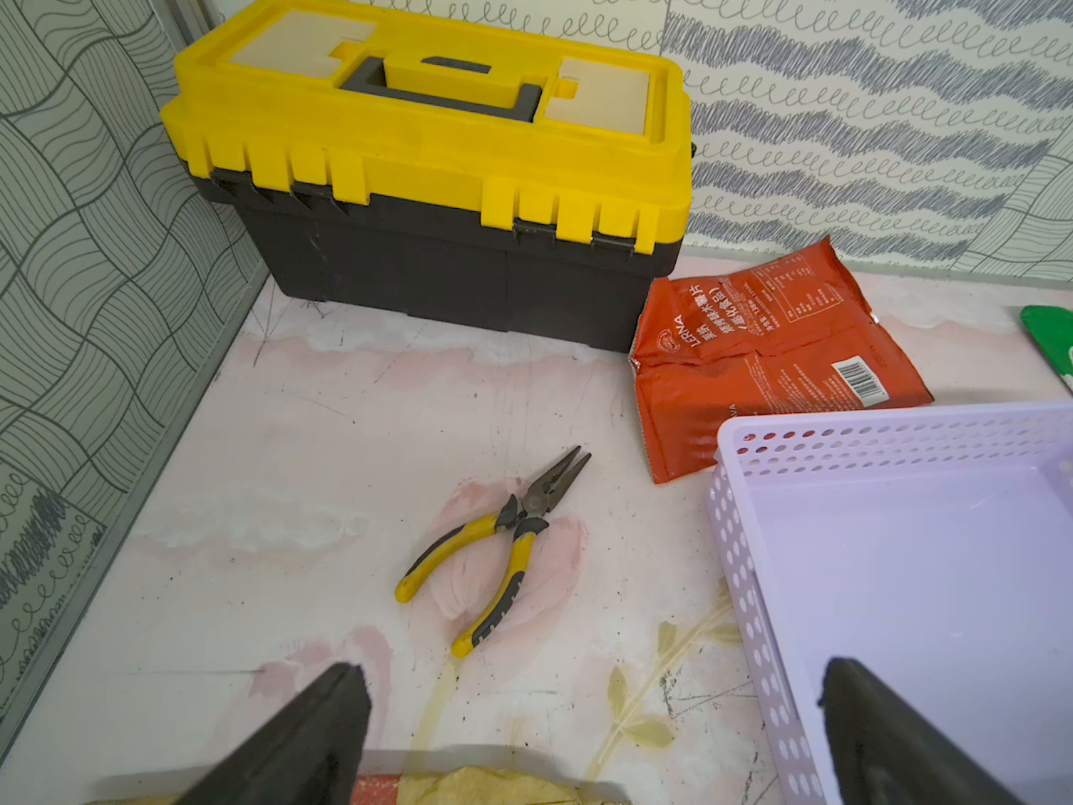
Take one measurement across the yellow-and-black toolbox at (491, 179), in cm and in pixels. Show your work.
Real size ≈ 34.6 cm
Edges: (162, 120), (687, 215)
Apparent size = sqrt((687 - 162)^2 + (215 - 120)^2) = 534 px
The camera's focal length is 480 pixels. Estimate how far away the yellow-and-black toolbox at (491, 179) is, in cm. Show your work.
Depth = focal length * real size / apparent size = 480 * 34.6 / 534 = 31.1 cm
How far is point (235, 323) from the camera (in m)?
0.47
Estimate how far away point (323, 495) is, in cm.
34.6
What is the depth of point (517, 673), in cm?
29.6
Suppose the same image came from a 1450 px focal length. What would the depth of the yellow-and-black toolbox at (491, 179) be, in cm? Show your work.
Depth = focal length * real size / apparent size = 1450 * 34.6 / 534 = 94.0 cm
